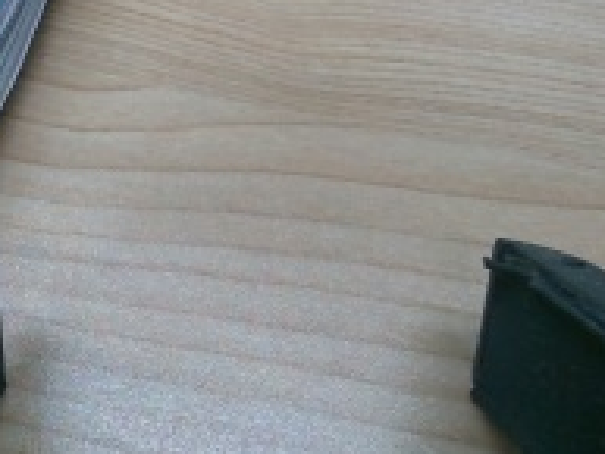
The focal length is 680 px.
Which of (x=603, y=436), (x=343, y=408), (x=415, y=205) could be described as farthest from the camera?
(x=415, y=205)

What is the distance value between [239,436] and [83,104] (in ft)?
0.225

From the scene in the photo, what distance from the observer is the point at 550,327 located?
8.0 centimetres

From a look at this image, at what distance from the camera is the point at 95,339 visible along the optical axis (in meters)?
0.104

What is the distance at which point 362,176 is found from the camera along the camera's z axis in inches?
5.00

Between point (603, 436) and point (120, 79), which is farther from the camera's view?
point (120, 79)

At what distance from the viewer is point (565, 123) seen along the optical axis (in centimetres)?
14.0

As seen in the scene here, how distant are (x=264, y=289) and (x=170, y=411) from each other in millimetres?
25

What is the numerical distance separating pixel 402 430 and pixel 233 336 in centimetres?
2.9

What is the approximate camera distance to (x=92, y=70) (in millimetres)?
130

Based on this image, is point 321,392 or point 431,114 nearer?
point 321,392

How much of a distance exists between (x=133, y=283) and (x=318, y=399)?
0.113ft

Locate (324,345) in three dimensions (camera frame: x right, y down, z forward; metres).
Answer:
(0.003, 0.019, 0.109)

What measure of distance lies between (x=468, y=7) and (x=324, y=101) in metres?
0.042

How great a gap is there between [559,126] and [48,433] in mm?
107

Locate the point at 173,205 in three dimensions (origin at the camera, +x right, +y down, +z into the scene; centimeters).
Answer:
(-2.3, -0.4, 11.8)

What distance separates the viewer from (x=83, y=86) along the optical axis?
12.8 cm

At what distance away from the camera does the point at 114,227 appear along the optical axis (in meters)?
0.114

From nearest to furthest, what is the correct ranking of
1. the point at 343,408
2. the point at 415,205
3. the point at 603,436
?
the point at 603,436 < the point at 343,408 < the point at 415,205

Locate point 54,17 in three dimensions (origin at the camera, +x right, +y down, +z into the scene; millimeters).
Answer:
(-51, -44, 136)

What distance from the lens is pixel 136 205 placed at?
0.117 meters

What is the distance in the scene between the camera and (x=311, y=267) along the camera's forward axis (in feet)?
0.381
